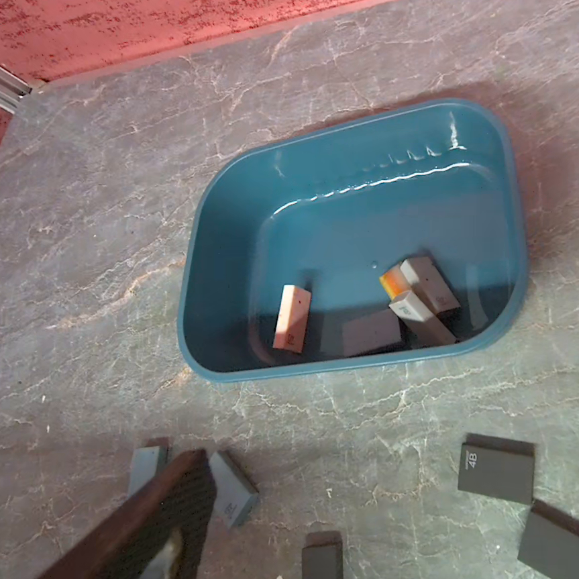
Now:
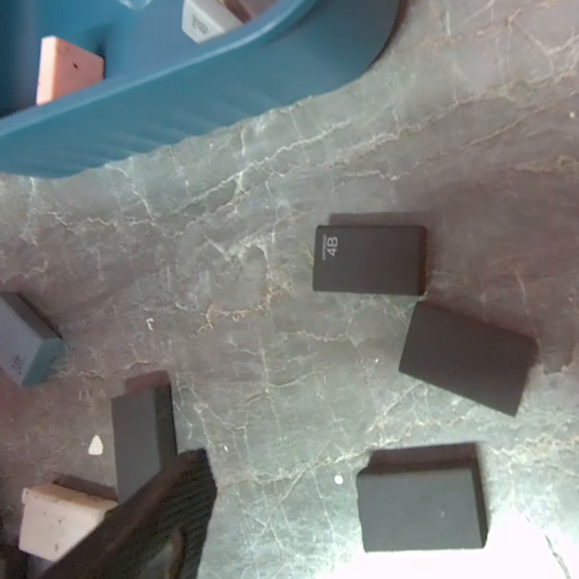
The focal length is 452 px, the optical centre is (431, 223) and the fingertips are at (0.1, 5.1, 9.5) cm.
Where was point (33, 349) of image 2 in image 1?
[243, 500]
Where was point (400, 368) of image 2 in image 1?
[518, 557]
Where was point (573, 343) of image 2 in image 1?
out of view
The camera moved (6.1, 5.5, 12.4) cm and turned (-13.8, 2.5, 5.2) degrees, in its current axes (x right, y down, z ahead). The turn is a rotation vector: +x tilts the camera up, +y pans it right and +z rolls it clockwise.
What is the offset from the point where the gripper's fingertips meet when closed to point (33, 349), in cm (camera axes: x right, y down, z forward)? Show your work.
Same point in image 1: (243, 500)
Lens distortion: small
Without the rotation = (243, 500) rotated by (13.8, -2.5, -5.2) degrees = (261, 385)
Disparity in x = 261 - 33 = 228 px
Pixels from centre = 261 - 431 = -170 px
Depth = (focal length × move right - pixels from centre × move ahead) / disparity = (452 × 6.1 - (-170) × 12.4) / 228 = (2757.2 - (-2108)) / 228 = 4865.2 / 228 = 21.3 cm
Right of the camera ≈ -18.8 cm
Down from the camera ≈ 5.6 cm
From the fingertips = (right, down, depth) - fingertips = (-18.8, 5.6, 21.3) - (0.1, 5.1, 9.5) = (-18.9, 0.5, 11.8) cm
Between the fingers? no
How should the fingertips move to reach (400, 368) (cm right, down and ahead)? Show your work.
Same point in image 1: (518, 557)
Lens distortion: small
Without the rotation = (518, 557) rotated by (13.8, -2.5, -5.2) degrees = (509, 403)
Disparity in x = 509 - 400 = 109 px
Pixels from centre = 509 - 431 = 78 px
Depth = (focal length × move right - pixels from centre × move ahead) / disparity = (452 × 6.1 - 78 × 12.4) / 109 = (2757.2 - 967.2) / 109 = 1790 / 109 = 16.4 cm
Right of the camera ≈ -1.1 cm
Down from the camera ≈ 4.9 cm
From the fingertips = (right, down, depth) - fingertips = (-1.1, 4.9, 16.4) - (0.1, 5.1, 9.5) = (-1.2, -0.2, 6.9) cm
Between the fingers? no
